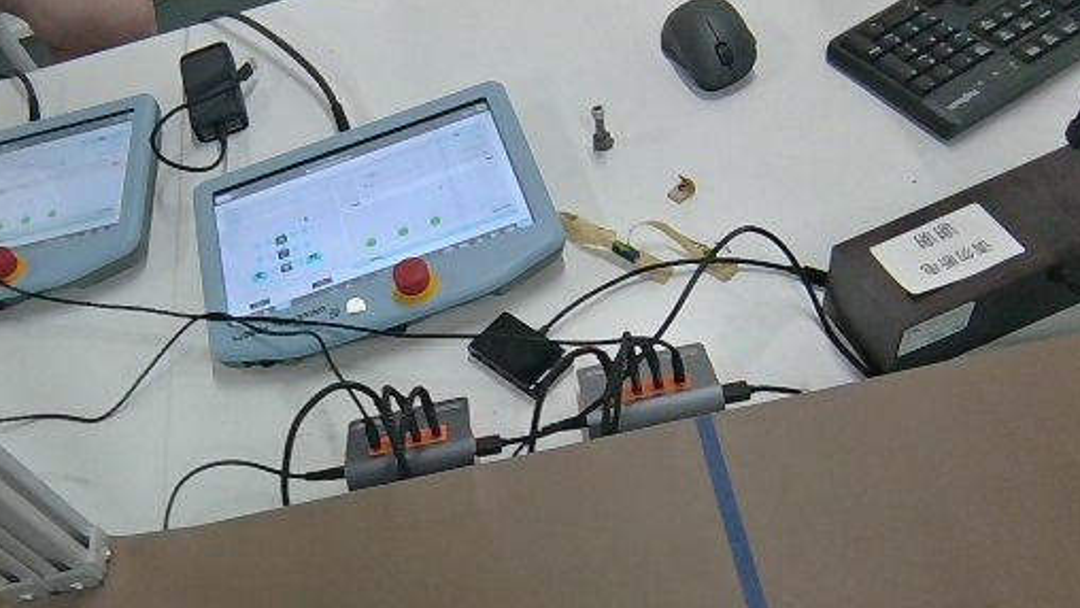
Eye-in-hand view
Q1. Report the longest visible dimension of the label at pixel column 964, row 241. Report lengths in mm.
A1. 79

